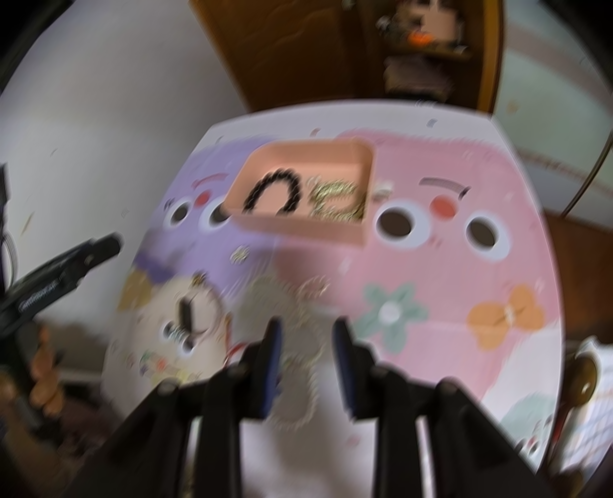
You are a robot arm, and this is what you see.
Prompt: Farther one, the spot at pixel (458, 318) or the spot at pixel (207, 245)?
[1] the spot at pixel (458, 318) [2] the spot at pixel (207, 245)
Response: 2

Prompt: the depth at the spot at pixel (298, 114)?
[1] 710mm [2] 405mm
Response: 2

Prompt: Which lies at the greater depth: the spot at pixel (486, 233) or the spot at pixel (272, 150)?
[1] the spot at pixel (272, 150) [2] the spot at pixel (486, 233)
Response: 1

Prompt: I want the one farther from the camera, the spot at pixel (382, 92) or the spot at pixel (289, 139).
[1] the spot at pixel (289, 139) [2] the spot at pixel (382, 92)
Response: 2

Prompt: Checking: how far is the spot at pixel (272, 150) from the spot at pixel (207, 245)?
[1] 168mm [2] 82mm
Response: 1

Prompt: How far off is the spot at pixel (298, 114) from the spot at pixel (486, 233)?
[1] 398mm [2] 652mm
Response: 1

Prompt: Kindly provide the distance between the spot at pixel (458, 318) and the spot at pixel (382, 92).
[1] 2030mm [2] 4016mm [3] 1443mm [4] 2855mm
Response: 3

